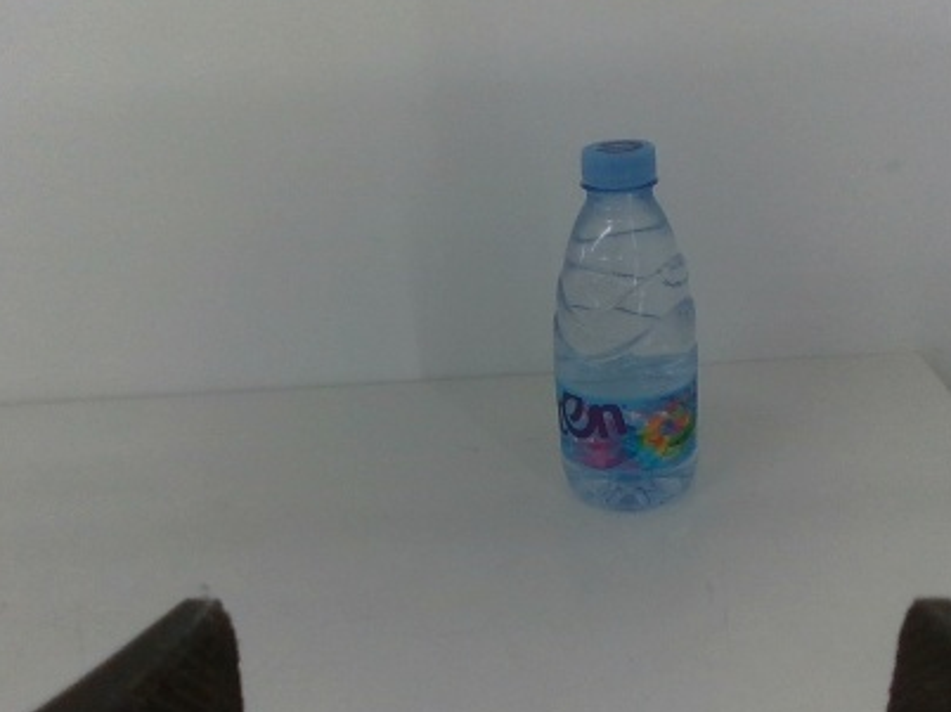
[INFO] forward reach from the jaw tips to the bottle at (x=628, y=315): 34.6 cm
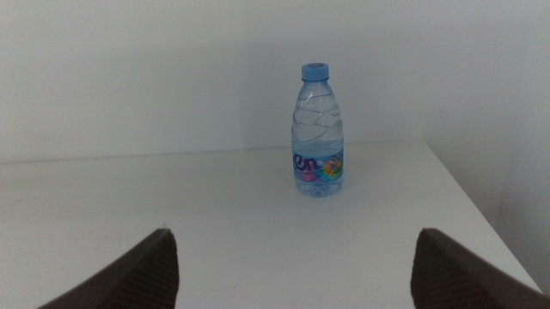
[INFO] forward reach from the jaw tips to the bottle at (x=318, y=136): 34.5 cm
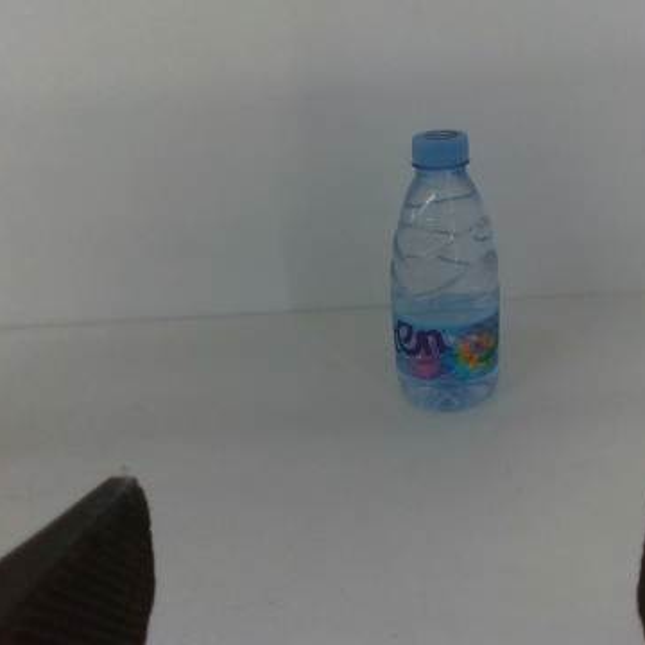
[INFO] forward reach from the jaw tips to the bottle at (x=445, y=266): 34.5 cm
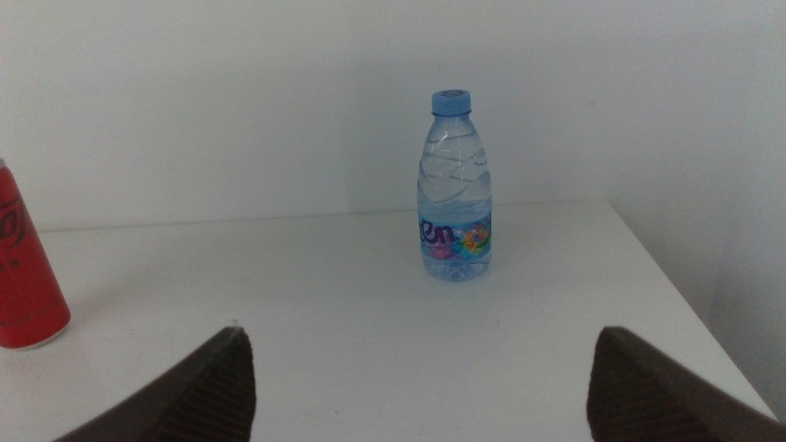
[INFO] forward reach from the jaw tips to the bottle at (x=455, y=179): 34.5 cm
